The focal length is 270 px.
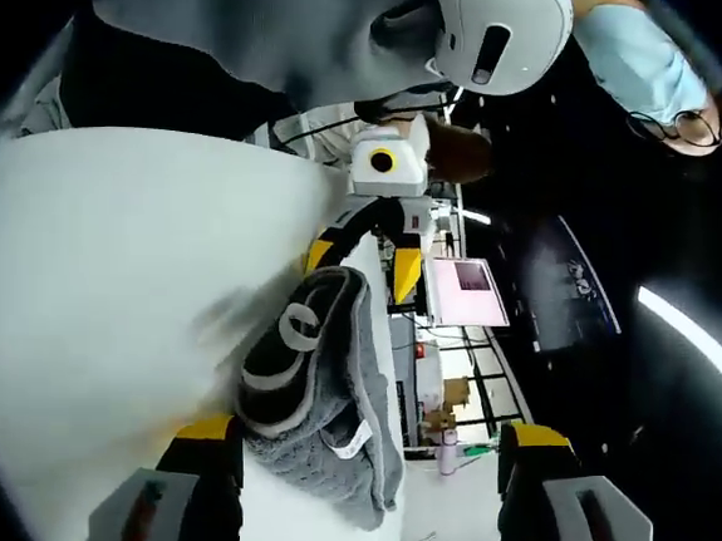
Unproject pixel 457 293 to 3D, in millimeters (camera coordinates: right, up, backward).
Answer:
(323, -72, -846)

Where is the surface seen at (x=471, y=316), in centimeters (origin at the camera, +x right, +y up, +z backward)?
(34.0, -13.9, -75.9)

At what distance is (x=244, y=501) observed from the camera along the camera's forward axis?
3.74 inches

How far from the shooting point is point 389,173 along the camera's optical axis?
0.835ft

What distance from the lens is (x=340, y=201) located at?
375 millimetres

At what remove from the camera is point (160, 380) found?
0.08m

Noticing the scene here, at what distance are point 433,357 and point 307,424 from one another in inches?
95.12

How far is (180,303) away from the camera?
0.314ft

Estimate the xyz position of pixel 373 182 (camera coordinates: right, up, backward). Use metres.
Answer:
(0.012, 0.093, -0.268)

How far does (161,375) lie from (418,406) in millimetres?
2481

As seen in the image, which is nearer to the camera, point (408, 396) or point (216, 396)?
point (216, 396)

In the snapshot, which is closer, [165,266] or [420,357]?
[165,266]

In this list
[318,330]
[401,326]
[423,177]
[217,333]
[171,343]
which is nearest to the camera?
[171,343]

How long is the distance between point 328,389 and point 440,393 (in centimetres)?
224.8

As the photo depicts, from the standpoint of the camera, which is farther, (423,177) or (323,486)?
(423,177)

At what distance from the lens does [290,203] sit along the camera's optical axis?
216 mm

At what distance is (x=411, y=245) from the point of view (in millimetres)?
223

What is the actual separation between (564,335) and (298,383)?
0.79 meters

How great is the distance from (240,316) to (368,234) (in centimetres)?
44.3

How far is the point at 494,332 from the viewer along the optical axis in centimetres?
503.5

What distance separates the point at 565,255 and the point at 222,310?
1032 mm

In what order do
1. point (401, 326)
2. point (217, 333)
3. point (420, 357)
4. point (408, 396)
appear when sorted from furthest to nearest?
point (401, 326)
point (420, 357)
point (408, 396)
point (217, 333)

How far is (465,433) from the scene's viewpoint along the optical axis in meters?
3.06
